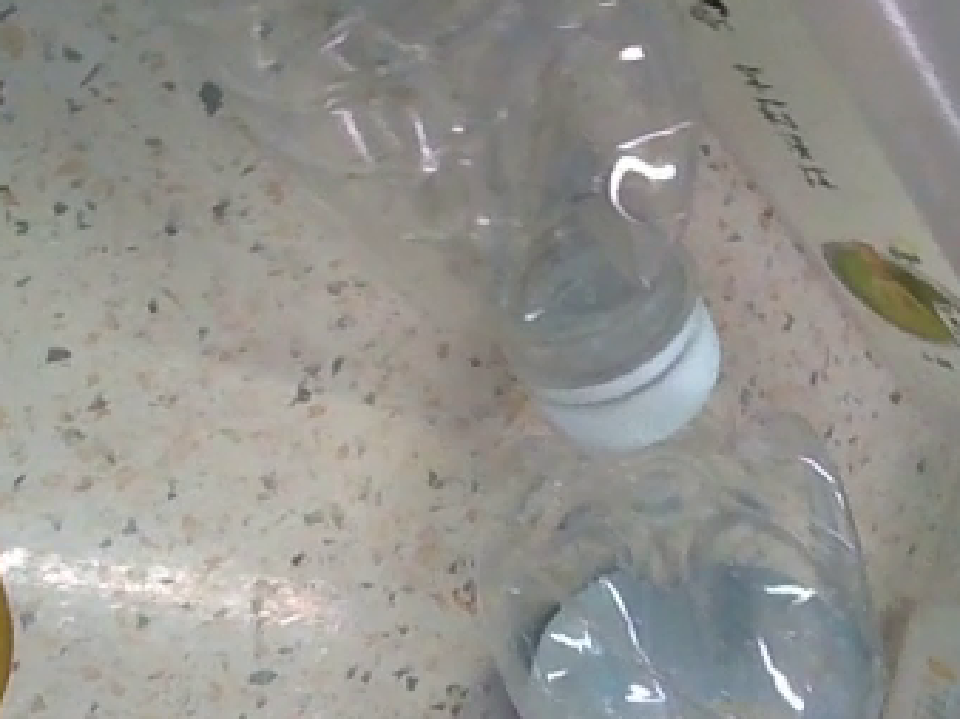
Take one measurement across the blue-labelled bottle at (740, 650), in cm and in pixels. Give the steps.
Real span: about 6.0 cm
Opposite edges: (492, 650), (879, 650)
Span in the image = 879 - 492 = 387 px
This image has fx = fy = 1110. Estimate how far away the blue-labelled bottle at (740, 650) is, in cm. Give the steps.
Distance = focal length * real span / span in the image = 1110 * 6.0 / 387 = 17.2 cm
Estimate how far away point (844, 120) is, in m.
0.158
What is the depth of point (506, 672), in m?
0.180
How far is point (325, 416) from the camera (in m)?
0.170
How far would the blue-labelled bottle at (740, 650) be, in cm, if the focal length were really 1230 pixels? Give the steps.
Distance = focal length * real span / span in the image = 1230 * 6.0 / 387 = 19.1 cm
